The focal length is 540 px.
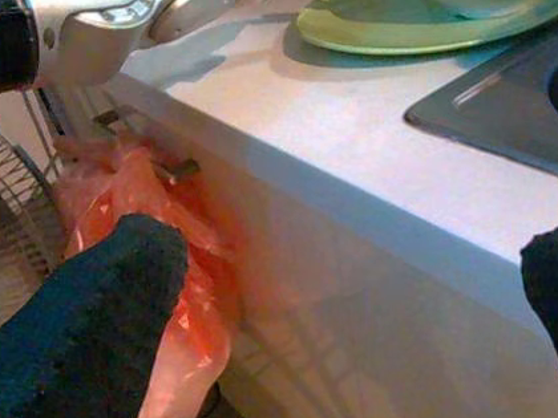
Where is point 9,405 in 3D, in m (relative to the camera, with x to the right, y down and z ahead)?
(-0.028, 0.020, 0.057)

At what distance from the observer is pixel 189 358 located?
0.482 metres

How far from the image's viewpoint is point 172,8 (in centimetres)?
25.7

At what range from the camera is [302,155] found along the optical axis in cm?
31.2

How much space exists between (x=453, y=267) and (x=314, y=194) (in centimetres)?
9.7

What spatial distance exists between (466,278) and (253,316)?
0.368m

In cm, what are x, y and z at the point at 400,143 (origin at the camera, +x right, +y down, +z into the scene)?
(6.9, -3.7, 29.9)

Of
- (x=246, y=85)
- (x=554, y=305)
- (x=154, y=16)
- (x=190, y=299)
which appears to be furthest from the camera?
(x=190, y=299)

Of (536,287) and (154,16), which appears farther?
(154,16)

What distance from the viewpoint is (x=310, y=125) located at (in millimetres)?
339

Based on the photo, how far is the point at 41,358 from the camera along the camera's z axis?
6.2 centimetres

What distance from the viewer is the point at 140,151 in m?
0.508

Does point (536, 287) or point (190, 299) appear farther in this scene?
point (190, 299)

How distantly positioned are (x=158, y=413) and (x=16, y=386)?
455 mm

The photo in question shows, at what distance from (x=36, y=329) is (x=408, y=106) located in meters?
0.297

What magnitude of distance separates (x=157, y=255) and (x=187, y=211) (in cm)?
39.5

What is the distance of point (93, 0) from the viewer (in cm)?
21.7

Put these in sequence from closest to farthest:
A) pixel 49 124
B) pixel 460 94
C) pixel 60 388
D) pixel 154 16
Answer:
pixel 60 388, pixel 154 16, pixel 460 94, pixel 49 124

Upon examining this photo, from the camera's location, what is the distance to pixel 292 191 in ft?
1.078

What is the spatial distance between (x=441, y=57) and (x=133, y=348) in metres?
0.350

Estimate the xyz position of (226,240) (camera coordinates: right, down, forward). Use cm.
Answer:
(-4.7, 2.8, 48.1)

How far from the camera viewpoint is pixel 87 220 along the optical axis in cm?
47.6

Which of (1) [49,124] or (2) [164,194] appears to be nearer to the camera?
(2) [164,194]
